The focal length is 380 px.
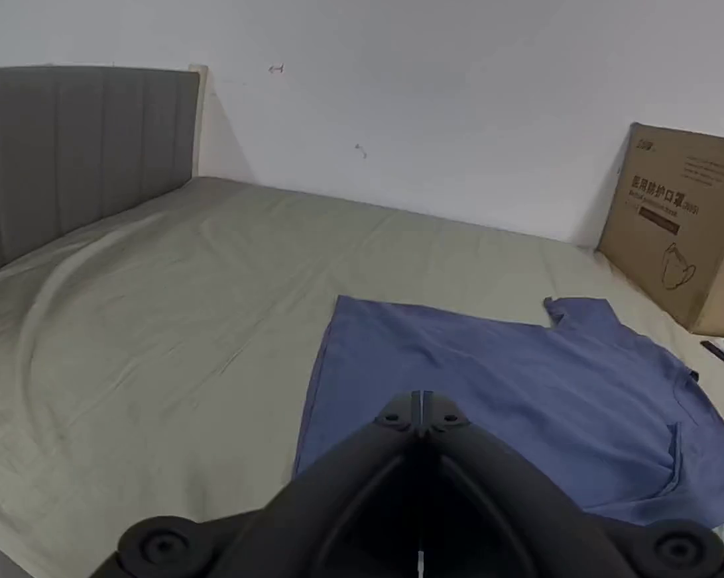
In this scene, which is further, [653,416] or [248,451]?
[653,416]

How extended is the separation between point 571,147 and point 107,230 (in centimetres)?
137.5

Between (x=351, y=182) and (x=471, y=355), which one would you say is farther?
(x=351, y=182)

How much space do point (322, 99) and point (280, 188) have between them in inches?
13.14

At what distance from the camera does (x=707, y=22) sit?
0.732m

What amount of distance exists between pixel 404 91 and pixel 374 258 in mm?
612

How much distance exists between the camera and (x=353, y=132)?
1.146m

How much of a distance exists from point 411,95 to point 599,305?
0.838 m

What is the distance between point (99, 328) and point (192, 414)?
0.211 meters

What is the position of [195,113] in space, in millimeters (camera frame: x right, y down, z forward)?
(-581, -559, 1101)

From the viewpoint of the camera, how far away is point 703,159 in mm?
658

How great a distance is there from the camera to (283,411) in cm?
41.0

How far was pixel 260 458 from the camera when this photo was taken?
35.0 centimetres

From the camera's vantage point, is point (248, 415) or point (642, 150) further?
point (642, 150)

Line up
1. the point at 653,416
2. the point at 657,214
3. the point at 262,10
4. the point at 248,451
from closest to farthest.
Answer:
the point at 248,451, the point at 653,416, the point at 657,214, the point at 262,10

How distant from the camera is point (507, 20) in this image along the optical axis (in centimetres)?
91.2

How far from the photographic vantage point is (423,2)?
0.923m

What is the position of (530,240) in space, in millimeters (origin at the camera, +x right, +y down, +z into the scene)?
(555, -155, 1153)

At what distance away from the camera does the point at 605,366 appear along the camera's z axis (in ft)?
1.749

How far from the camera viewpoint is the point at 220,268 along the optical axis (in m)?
0.673

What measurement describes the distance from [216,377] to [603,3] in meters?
1.473

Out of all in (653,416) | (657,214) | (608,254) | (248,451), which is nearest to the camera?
(248,451)

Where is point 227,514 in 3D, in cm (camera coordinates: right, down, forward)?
(-12.3, 20.0, 28.8)
